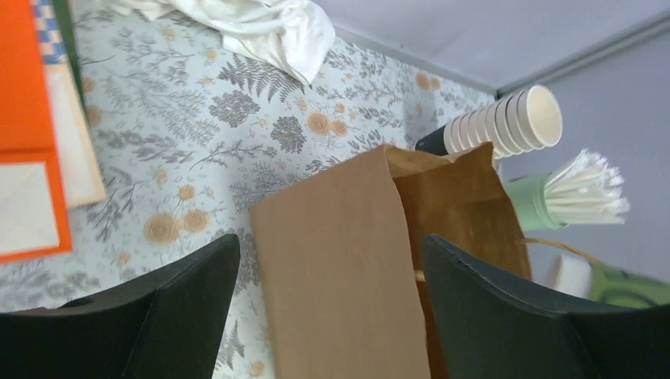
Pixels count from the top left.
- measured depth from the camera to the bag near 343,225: 28 cm
